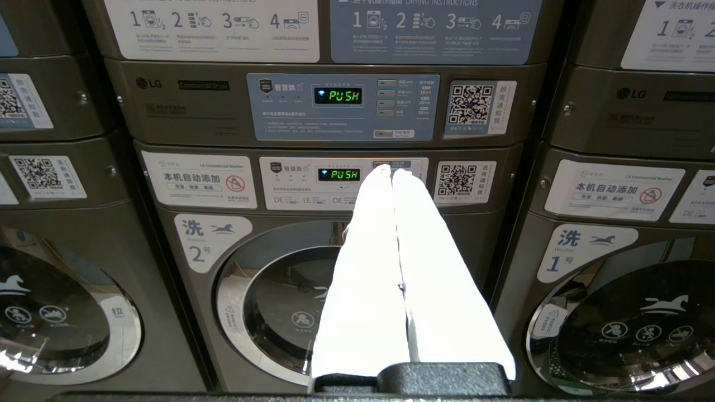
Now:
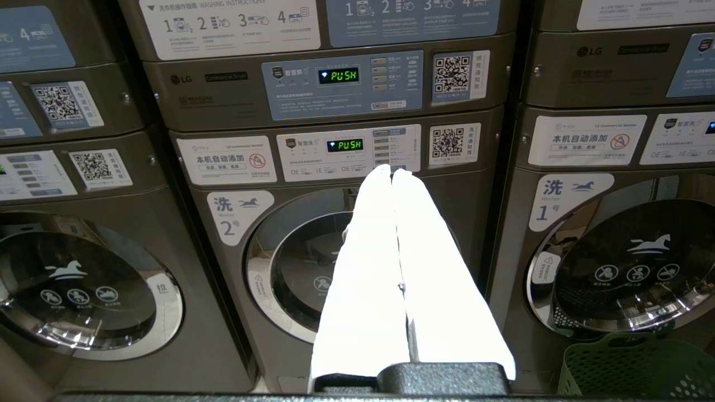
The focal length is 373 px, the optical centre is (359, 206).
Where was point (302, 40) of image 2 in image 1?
[298, 51]
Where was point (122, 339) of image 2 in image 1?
[69, 361]
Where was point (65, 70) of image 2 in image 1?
[5, 59]
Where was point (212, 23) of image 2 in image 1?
[190, 20]
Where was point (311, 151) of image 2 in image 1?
[299, 178]
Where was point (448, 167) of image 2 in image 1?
[455, 206]
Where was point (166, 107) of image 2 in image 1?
[131, 113]
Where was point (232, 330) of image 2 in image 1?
[197, 357]
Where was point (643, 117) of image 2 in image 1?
[681, 172]
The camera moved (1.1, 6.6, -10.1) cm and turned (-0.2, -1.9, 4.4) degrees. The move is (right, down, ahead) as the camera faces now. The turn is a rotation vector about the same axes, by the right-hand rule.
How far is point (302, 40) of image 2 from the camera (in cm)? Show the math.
Same point in image 1: (298, 51)
Lens distortion: small
Without the rotation = (298, 51) rotated by (0.2, 1.9, -4.4) degrees = (299, 55)
Parallax in y = 55 − 40 = 15 px
Pixels from centre = 55 − 206 = -151 px
Depth = (focal length × move down − pixels from centre × move ahead) / parallax = (373 × 6.6 − (-151) × (-10.1)) / 15 = (2461.8 − 1525.1) / 15 = 936.7 / 15 = 62.4 cm
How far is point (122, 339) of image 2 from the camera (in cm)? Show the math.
Same point in image 1: (69, 361)
Lens distortion: small
Without the rotation = (69, 361) rotated by (0.2, 1.9, -4.4) degrees = (101, 377)
Parallax in y = 377 − 339 = 38 px
Pixels from centre = 377 − 206 = 171 px
Depth = (focal length × move down − pixels from centre × move ahead) / parallax = (373 × 6.6 − 171 × (-10.1)) / 38 = (2461.8 − (-1727.1)) / 38 = 4188.9 / 38 = 110.2 cm
